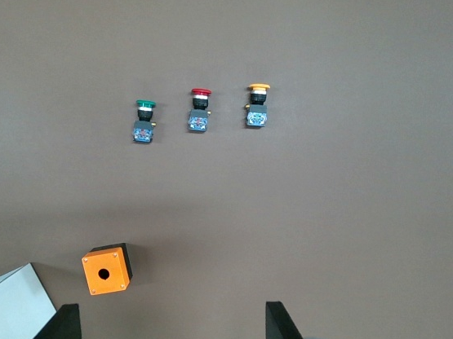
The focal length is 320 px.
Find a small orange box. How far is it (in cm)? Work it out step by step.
Location: (107, 267)
Opposite edges: (85, 273), (130, 264)
Size in pixels = √((130 − 85)² + (273 − 264)²) = 46 px
True size ≈ 8.7 cm
Distance from the camera = focal length × true size / size in pixels = 320 × 8.7 / 46 = 60.5 cm
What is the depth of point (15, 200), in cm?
65.4
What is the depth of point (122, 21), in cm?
59.6
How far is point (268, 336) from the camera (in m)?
0.144
